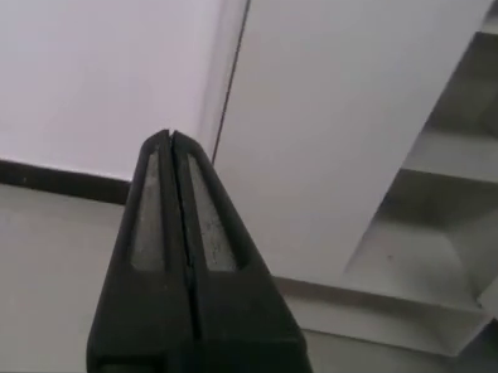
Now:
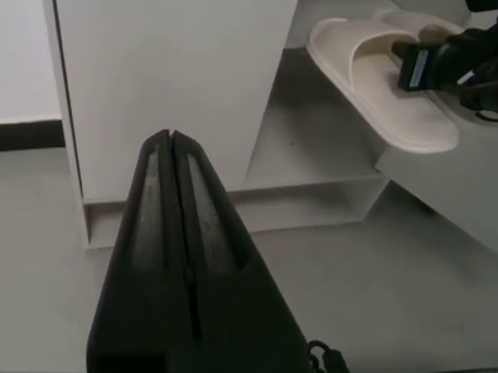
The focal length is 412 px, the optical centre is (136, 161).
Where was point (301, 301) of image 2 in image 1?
out of view
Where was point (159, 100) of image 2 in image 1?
[289, 190]
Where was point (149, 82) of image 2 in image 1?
[285, 174]
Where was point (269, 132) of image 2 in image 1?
[371, 242]
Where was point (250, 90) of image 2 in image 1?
[368, 199]
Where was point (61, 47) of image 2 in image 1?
[226, 133]
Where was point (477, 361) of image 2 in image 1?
out of view
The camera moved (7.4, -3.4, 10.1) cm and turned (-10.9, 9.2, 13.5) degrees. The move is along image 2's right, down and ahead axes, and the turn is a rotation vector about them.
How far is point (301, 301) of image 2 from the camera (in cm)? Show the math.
Match in image 1: out of view, so can't triangulate
Estimated depth ≈ 57.4 cm
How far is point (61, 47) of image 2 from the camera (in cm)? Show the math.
Match in image 1: (226, 133)
Lens distortion: small
Without the rotation = (226, 133) rotated by (10.9, -9.2, -13.5) degrees = (142, 41)
Shift in x = 142 - 61 = 81 px
Pixels from centre = 142 - 136 = 6 px
Depth = (focal length × move right - pixels from centre × move ahead) / shift = (412 × 7.4 - 6 × 10.1) / 81 = (3048.8 - 60.6) / 81 = 2988.2 / 81 = 36.9 cm
